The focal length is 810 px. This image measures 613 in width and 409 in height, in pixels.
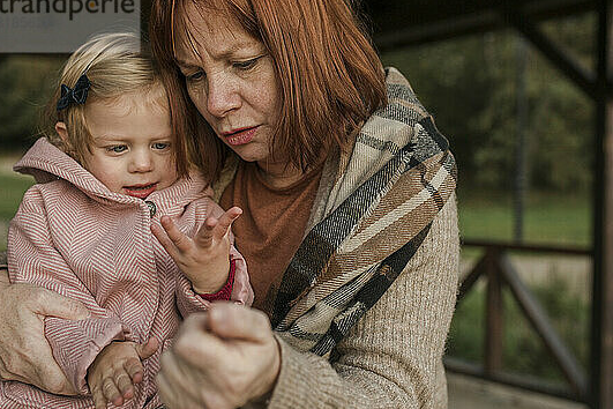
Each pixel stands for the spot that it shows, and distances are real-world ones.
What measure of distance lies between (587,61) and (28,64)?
536 inches

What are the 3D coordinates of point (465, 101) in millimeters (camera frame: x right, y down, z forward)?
(3218, -2087, 16289)

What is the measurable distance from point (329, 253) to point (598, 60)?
3.23 metres

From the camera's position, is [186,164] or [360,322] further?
[186,164]

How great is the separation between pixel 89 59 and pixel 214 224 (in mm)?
632

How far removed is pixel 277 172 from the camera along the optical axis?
5.15 feet

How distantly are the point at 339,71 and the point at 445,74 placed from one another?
14.8m

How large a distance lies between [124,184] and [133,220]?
76 mm

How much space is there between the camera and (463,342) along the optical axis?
25.6 feet

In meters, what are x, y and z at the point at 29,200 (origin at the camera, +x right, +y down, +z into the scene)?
(-0.52, -0.01, 1.51)

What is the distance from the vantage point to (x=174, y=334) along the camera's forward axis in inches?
56.7

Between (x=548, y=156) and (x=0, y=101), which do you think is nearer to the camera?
(x=0, y=101)

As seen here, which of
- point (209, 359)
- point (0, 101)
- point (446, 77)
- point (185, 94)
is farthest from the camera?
point (446, 77)

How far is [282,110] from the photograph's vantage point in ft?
4.58

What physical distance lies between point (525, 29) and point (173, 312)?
3484 millimetres

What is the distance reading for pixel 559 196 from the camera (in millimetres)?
17379

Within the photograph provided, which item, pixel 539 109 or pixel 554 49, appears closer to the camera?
pixel 554 49

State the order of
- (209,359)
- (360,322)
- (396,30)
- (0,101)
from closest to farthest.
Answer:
(209,359) → (360,322) → (396,30) → (0,101)

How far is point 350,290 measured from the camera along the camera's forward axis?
1250 millimetres

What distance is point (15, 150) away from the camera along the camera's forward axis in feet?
21.2

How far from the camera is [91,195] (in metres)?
1.49

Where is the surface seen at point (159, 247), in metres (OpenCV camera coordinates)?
(-0.26, 0.08, 1.46)

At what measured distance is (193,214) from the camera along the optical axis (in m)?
1.55
